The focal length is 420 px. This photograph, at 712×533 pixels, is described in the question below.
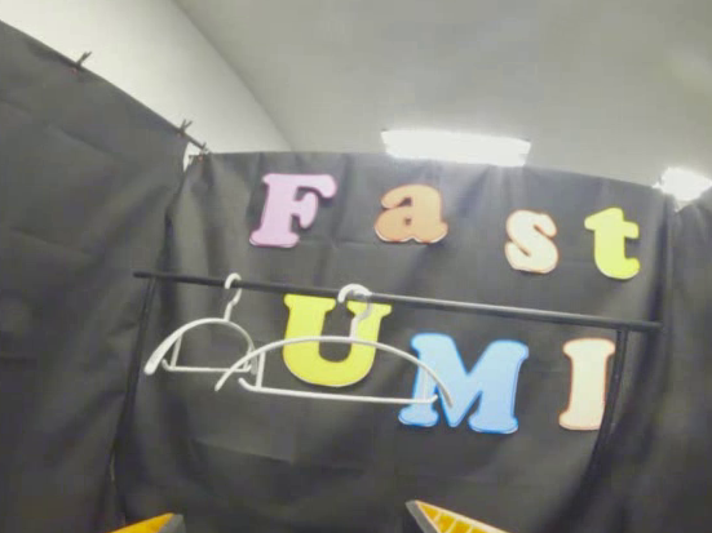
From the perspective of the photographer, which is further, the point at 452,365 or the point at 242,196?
the point at 242,196

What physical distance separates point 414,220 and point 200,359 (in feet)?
2.99

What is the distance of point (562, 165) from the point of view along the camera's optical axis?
3206 millimetres

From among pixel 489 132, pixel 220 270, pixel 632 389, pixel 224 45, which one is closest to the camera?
pixel 632 389

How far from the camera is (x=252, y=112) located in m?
2.90

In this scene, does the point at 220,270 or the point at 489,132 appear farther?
the point at 489,132

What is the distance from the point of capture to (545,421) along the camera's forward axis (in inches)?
44.10

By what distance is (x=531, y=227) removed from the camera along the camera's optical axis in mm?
1329

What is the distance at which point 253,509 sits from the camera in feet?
3.48

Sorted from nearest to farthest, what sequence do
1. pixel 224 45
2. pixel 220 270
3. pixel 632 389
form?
1. pixel 632 389
2. pixel 220 270
3. pixel 224 45

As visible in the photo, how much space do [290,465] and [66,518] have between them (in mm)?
819

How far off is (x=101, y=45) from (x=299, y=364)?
182.7 cm

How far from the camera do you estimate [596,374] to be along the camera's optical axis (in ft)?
3.73

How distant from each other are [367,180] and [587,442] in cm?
129.1

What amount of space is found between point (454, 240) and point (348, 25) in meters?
1.88

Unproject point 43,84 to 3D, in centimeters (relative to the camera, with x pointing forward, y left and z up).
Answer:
(99.5, 103.5, 77.6)

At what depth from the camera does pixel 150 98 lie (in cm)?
175.3

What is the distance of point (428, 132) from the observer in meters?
3.23

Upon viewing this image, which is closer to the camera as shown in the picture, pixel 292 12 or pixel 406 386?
pixel 406 386

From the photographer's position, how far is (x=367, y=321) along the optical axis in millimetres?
1309

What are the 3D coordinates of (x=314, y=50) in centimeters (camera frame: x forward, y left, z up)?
(247.4, 21.4, 169.4)

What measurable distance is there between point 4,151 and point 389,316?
137.5cm

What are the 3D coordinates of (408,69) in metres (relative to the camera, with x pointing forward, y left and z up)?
(2.561, -0.419, 1.561)
